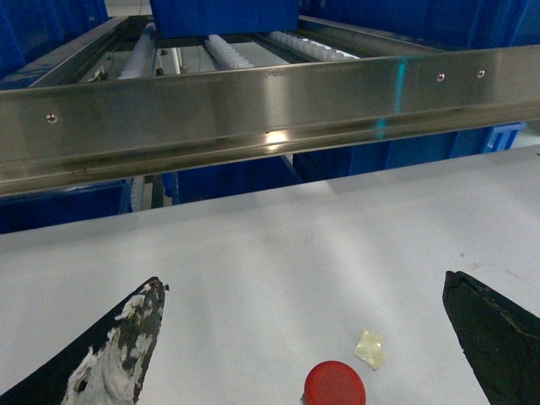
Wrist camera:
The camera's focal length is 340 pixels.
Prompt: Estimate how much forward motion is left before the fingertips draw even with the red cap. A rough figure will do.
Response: 51 mm.

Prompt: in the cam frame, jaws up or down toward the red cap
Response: Down.

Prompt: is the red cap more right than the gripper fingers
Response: Yes.

